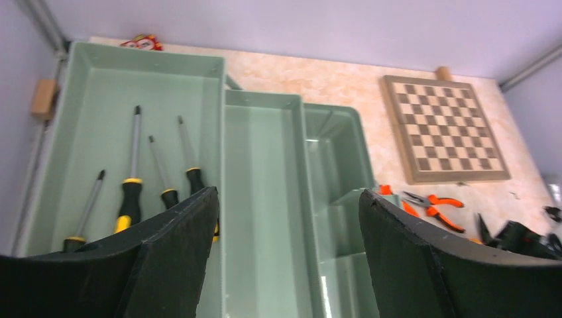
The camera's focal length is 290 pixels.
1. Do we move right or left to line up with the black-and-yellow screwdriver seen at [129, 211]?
The black-and-yellow screwdriver seen at [129, 211] is positioned to the gripper's left.
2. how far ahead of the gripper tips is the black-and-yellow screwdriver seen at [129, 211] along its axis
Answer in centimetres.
Moving straight along its axis, the tool tip reaches the level of the black-and-yellow screwdriver seen at [129, 211] after 6.2cm.
